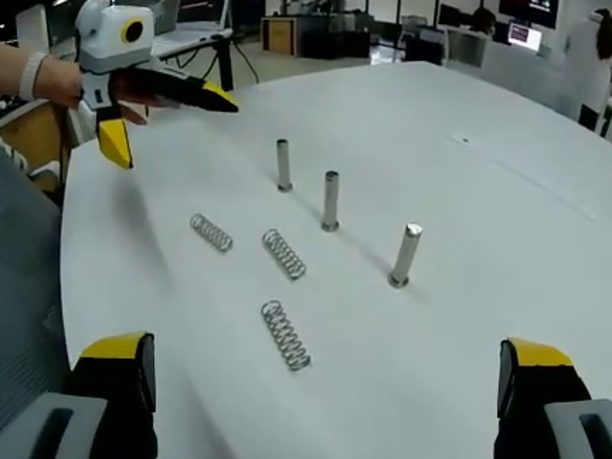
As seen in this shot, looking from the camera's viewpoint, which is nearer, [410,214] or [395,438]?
[395,438]

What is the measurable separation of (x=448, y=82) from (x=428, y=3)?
544.5 cm

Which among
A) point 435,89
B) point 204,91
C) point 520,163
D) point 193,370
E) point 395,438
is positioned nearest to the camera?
point 395,438

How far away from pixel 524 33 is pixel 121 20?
3.546m

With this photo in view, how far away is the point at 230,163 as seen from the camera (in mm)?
381

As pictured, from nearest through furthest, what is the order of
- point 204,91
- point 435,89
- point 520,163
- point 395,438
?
point 395,438 → point 204,91 → point 520,163 → point 435,89

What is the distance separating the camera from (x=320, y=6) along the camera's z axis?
164.05 inches

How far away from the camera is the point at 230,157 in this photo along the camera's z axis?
39.3cm

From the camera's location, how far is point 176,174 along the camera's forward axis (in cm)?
36.5

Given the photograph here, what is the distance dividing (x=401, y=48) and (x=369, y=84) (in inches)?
187.80

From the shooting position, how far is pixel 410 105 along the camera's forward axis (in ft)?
1.819

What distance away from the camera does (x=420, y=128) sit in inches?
18.34

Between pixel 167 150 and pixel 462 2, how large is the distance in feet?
20.145

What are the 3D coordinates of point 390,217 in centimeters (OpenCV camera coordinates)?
(8.5, -1.2, 29.4)

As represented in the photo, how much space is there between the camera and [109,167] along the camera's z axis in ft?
1.292

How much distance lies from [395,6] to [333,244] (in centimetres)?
621.4

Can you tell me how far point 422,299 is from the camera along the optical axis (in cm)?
22.0

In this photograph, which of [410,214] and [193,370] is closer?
[193,370]

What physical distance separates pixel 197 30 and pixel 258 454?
75.8 cm

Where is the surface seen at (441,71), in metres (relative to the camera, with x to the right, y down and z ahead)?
(0.459, -0.537, 0.850)

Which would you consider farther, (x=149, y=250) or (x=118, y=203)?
(x=118, y=203)

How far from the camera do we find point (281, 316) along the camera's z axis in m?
0.205

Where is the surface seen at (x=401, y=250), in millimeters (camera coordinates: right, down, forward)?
(70, 15, 211)
